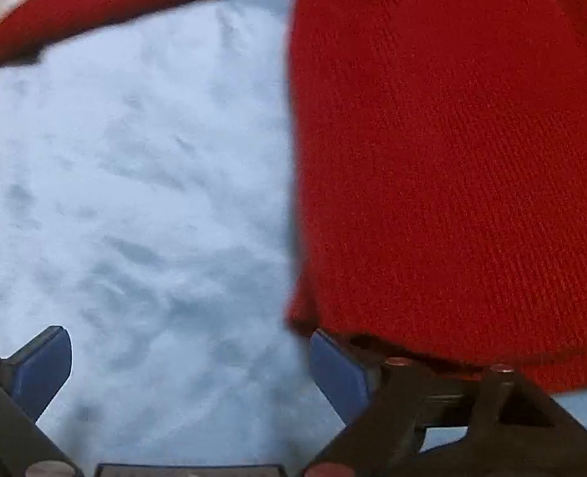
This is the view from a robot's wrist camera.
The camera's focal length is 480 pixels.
**Question:** I want the depth gap: how far behind pixel (310,303) is pixel (502,97)?
[A] 6.1 cm [B] 4.1 cm [C] 13.4 cm [D] 9.0 cm
**Answer:** A

**Question:** I want the depth gap: how far behind pixel (36,437) is pixel (542,260)?
[A] 28.8 cm [B] 9.3 cm [C] 16.4 cm
**Answer:** C

**Question:** I want the depth gap: how far behind pixel (8,443) is pixel (207,263)?
[A] 18.3 cm [B] 11.7 cm
**Answer:** A

**Question:** Quick one: depth of pixel (306,376)?
[A] 21.4 cm [B] 42.1 cm
**Answer:** A

**Question:** Roughly how far is pixel (207,263) from pixel (36,437) in the actual scene?
[A] 18.0 cm [B] 31.6 cm
**Answer:** A

